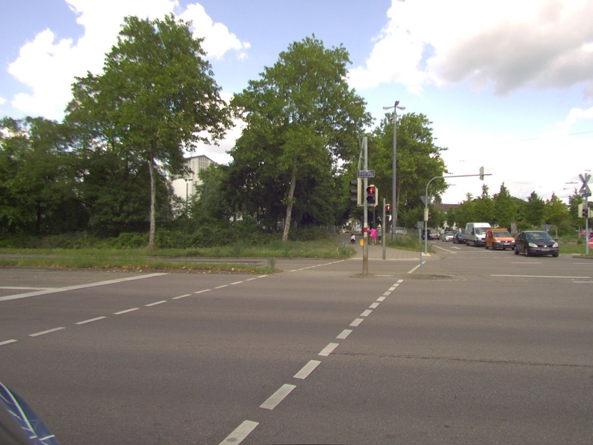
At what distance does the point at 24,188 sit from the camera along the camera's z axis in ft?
86.4

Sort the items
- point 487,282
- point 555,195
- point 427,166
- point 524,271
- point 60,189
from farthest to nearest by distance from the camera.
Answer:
point 555,195 > point 427,166 > point 60,189 > point 524,271 > point 487,282

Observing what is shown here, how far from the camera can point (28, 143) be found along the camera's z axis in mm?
29632

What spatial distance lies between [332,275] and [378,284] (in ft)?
7.44

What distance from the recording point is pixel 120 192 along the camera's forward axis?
27.1 metres

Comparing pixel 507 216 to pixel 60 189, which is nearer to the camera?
pixel 60 189

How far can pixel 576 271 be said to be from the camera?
13413mm

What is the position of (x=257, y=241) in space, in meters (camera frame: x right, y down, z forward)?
(-2.98, 1.44, 29.01)

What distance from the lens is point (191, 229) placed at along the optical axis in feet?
100

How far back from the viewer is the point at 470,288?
9140 mm

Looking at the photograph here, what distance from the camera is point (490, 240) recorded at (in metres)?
32.6

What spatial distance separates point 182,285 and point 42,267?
723 centimetres

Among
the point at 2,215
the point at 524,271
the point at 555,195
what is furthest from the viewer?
the point at 555,195

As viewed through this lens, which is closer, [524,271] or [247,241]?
[524,271]

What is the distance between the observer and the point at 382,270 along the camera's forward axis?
45.6 feet

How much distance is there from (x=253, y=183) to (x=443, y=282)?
2331 cm

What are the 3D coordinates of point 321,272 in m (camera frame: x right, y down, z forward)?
(0.91, 1.71, 13.20)

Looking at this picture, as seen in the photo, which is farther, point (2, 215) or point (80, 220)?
point (80, 220)

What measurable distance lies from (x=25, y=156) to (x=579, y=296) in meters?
32.6

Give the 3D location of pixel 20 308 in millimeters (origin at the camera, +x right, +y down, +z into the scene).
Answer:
(-5099, 1547, 7044)

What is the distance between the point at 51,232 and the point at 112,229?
9170mm

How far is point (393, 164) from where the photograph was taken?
35217 millimetres

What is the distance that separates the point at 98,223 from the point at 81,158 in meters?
4.59
